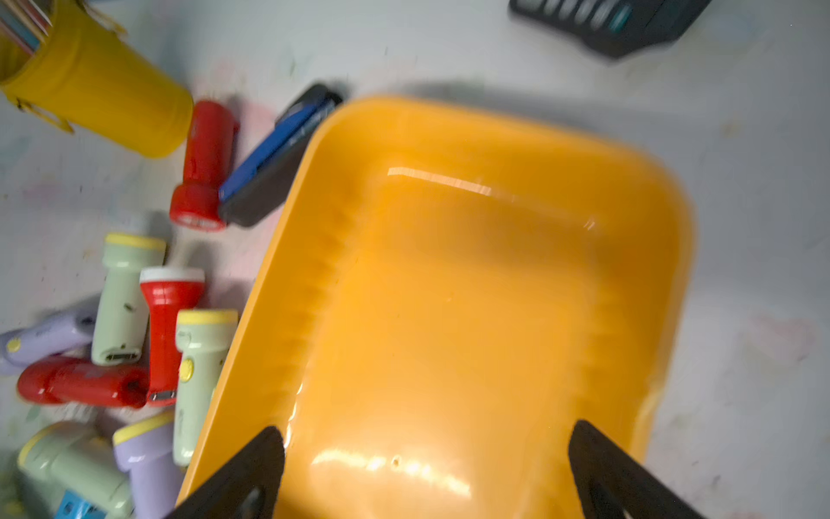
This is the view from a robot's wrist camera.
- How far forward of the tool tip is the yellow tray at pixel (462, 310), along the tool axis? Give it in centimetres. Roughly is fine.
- 14 centimetres.
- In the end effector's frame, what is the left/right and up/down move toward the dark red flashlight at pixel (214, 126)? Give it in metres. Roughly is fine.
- 0.22 metres to the left, then 0.08 metres up.
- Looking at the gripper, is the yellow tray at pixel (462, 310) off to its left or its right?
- Right.
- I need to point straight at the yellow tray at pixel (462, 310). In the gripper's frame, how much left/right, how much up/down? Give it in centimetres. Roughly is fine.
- 4 centimetres to the right, then 5 centimetres down.
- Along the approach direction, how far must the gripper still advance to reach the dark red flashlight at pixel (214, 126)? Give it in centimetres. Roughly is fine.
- 27 centimetres.
